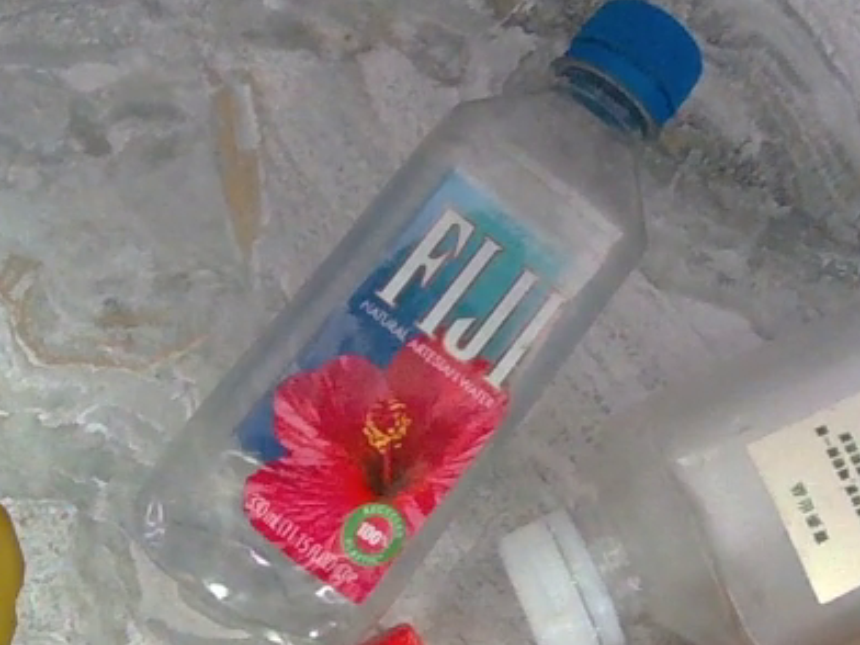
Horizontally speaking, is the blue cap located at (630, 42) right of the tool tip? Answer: Yes.
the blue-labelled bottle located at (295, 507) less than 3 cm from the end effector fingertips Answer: No.
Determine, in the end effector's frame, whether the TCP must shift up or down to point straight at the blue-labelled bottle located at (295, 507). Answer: For pointing at the blue-labelled bottle located at (295, 507), the required vertical shift in gripper coordinates is down.
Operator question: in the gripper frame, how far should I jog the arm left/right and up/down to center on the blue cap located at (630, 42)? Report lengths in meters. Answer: The alignment correction needed for the blue cap located at (630, 42) in the tool frame is 0.042 m to the right and 0.024 m up.
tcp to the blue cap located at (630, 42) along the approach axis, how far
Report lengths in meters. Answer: The axial distance from the jaws to the blue cap located at (630, 42) is 0.128 m.
